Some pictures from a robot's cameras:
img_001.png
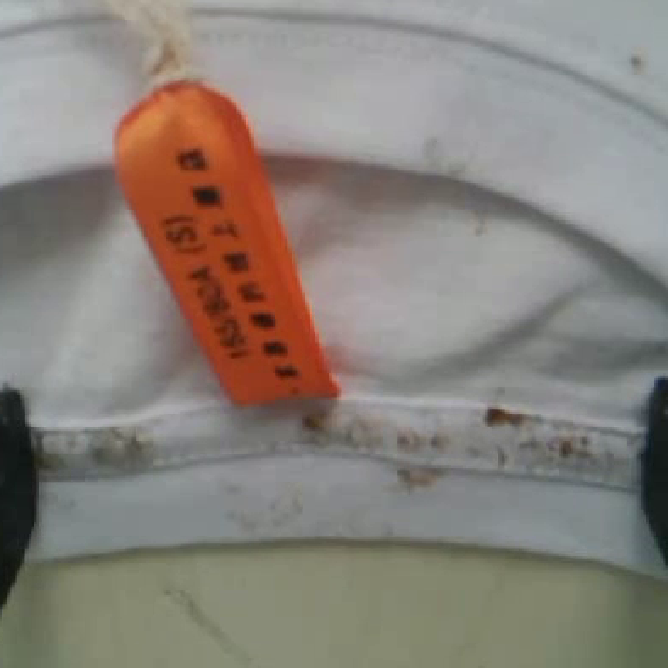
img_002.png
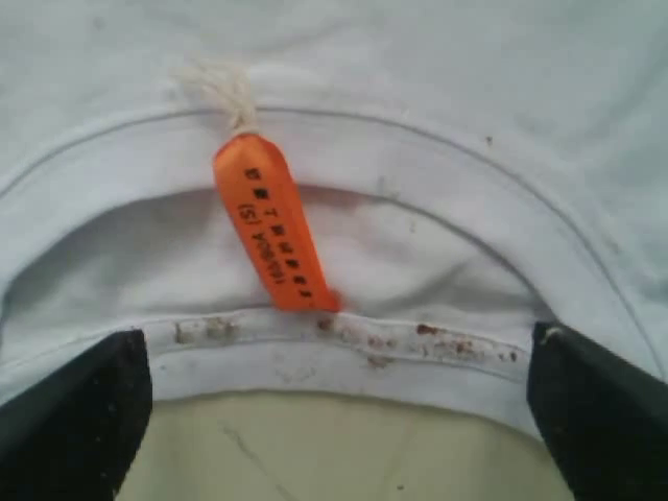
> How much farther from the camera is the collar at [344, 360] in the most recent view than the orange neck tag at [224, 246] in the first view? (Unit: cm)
5 cm
